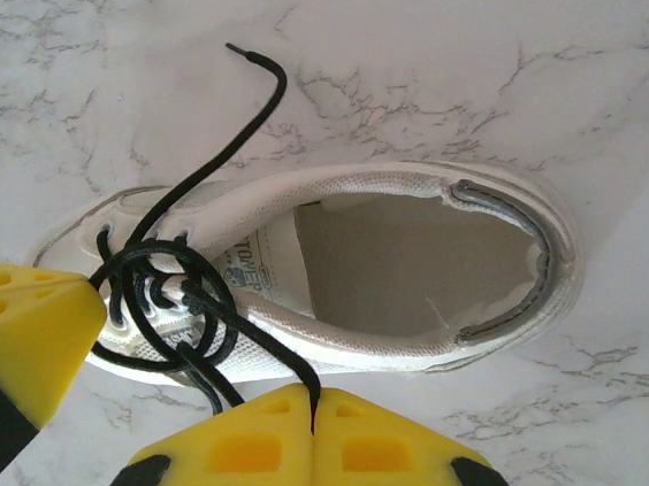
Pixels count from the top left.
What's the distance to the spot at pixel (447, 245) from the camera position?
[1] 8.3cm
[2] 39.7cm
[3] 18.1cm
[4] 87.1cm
[3] 18.1cm

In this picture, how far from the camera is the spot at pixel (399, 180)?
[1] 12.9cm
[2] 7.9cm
[1] 12.9cm

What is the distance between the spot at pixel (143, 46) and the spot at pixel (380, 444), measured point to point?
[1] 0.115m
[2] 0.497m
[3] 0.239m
[3] 0.239m

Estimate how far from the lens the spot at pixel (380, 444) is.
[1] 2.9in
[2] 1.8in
[1] 2.9in

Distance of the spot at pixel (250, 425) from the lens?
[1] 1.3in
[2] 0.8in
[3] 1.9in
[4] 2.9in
[4] 2.9in

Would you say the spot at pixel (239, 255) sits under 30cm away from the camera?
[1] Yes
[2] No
[1] Yes

